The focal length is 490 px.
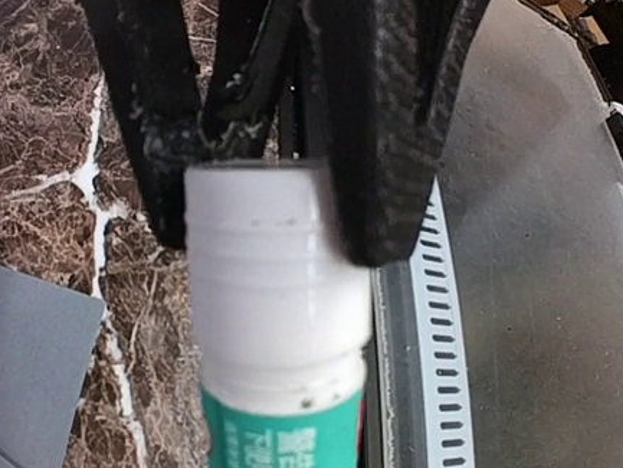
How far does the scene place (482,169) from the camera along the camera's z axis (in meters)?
0.395

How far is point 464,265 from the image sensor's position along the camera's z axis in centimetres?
33.4

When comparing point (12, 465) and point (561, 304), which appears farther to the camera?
point (561, 304)

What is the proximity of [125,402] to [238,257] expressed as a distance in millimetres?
182

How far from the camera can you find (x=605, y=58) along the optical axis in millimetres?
2786

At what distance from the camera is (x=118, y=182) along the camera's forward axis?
0.812 feet

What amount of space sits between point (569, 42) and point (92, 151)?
0.743 metres

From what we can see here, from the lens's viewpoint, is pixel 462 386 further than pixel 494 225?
No

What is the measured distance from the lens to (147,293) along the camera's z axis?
22.9 centimetres

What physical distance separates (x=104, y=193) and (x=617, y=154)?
24.77 inches

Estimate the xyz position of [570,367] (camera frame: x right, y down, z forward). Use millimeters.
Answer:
(206, 101, 344)

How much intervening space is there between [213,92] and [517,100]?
1.616 ft

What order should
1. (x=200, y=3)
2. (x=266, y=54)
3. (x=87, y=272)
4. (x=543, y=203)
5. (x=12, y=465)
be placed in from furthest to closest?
1. (x=543, y=203)
2. (x=200, y=3)
3. (x=87, y=272)
4. (x=12, y=465)
5. (x=266, y=54)

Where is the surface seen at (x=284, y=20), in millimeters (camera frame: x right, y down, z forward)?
(-4, -36, 77)

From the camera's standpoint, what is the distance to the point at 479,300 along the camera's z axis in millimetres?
326

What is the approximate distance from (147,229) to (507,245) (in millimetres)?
267

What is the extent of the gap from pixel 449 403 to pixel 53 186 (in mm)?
255

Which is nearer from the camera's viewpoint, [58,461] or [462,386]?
[58,461]

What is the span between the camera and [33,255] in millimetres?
210

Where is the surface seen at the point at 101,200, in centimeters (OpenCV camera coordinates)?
(-10.8, -1.8, 23.8)

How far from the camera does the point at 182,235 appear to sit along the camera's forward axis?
0.064 m

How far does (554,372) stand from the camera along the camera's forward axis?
0.333 m

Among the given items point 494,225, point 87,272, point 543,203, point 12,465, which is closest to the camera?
point 12,465
